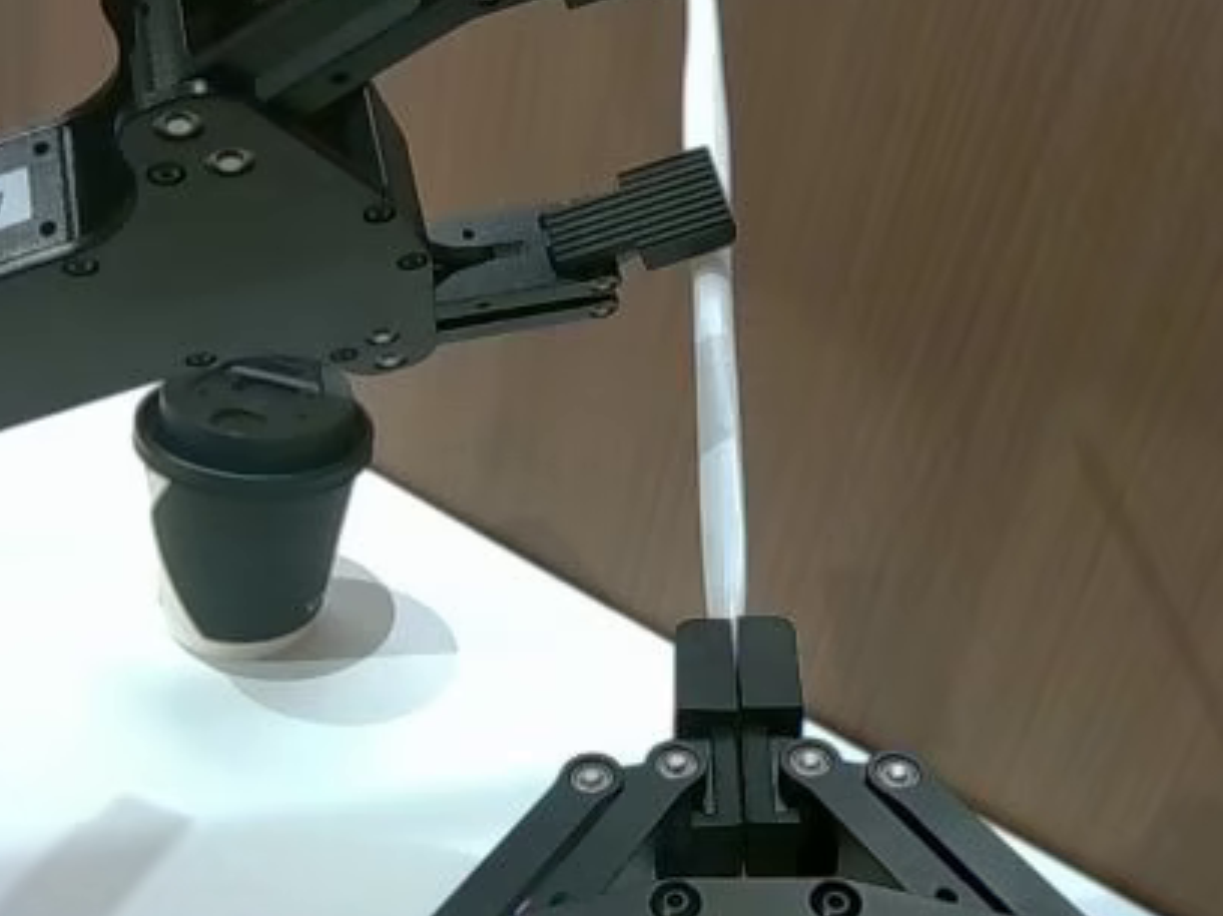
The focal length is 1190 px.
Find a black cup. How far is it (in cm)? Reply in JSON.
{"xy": [256, 527], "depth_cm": 43.5}
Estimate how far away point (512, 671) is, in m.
0.50
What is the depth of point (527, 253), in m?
0.22
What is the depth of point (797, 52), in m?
0.45
